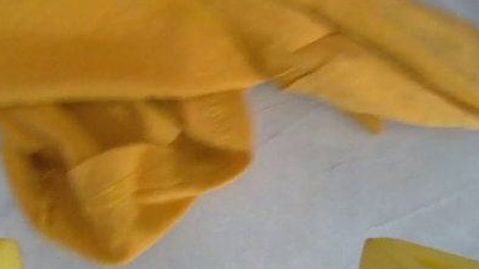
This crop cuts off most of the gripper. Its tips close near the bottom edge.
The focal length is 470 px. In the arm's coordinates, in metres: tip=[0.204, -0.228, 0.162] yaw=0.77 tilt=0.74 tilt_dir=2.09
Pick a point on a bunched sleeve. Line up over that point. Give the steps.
Bunched sleeve: pixel (123, 180)
Where the gripper would land: (131, 235)
Error right in the image ≈ -0.005 m
Error up in the image ≈ 0.023 m
Image right, in the arm's axes = (cos(yaw), sin(yaw)) = (cos(0.77), sin(0.77)) = (0.718, 0.696)
Image up, in the arm's axes = (-sin(yaw), cos(yaw)) = (-0.696, 0.718)
Move = error right × image right + error up × image up = -0.005 × (0.718, 0.696) + 0.023 × (-0.696, 0.718) = (-0.020, 0.013) m
New position = tip + move = (0.204, -0.228) + (-0.020, 0.013) = (0.184, -0.215) m
Distance to move = √((-0.020)² + 0.013²) = 0.024 m
Lined up before the move (within 0.02 m)? 0.024 ≥ 0.02, so no
